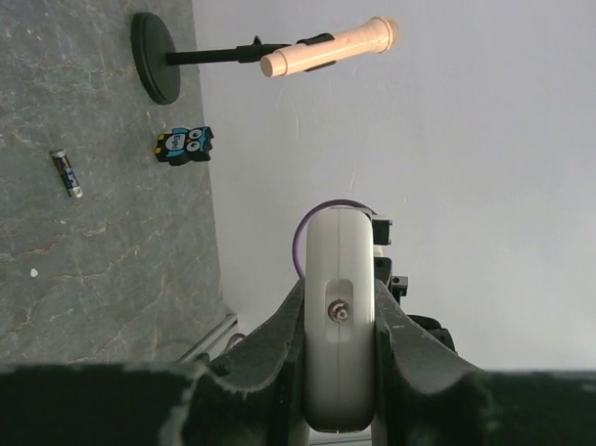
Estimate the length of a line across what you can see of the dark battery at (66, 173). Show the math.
Actual size ~ 4.3 cm
Edge pixels: (56, 150), (78, 197)
Size in pixels = sqrt((78 - 56)**2 + (197 - 150)**2) = 52 px
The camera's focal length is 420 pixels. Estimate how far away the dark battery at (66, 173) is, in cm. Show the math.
Depth = focal length * actual size / size in pixels = 420 * 4.3 / 52 = 34.7 cm
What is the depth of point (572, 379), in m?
0.03
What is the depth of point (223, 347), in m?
0.75
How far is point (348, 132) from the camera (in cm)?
83.4
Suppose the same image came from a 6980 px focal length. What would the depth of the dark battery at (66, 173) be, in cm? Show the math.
Depth = focal length * actual size / size in pixels = 6980 * 4.3 / 52 = 577.2 cm
